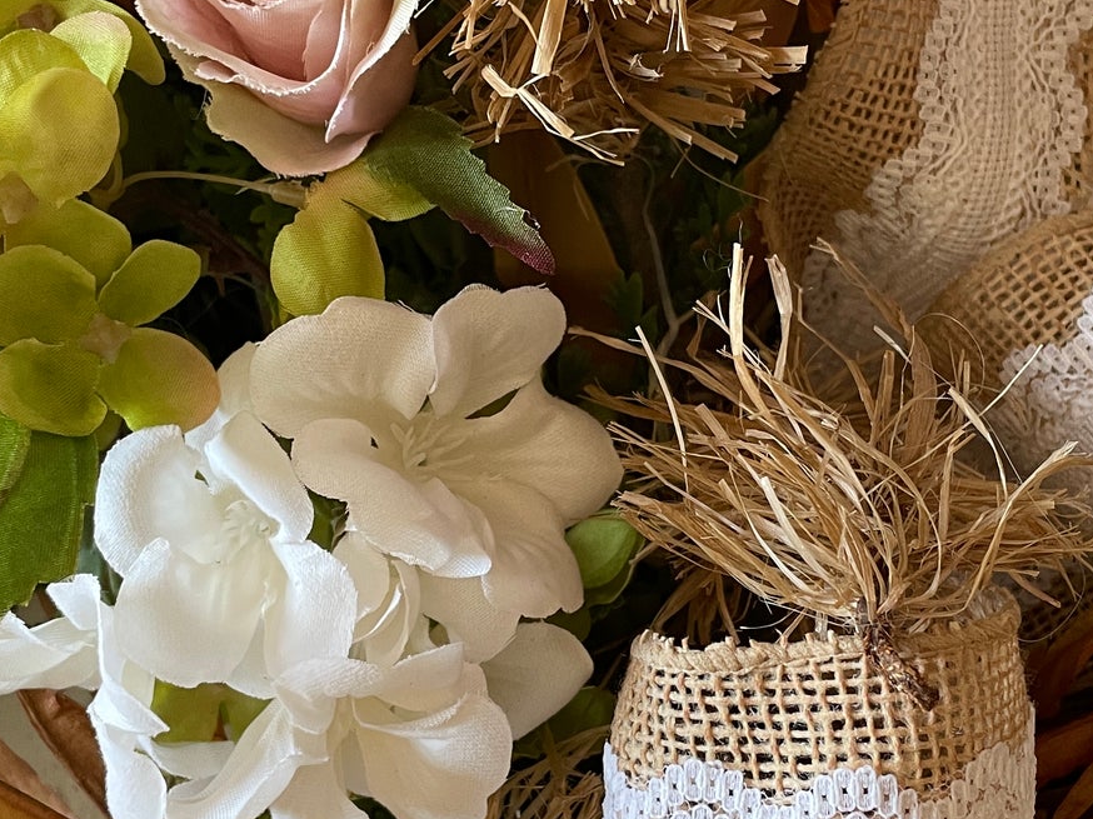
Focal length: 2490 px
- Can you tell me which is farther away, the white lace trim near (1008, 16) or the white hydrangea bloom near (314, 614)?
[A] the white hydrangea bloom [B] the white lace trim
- B
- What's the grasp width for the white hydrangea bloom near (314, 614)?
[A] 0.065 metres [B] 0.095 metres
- A
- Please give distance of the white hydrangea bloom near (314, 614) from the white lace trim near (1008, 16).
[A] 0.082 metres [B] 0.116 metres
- B
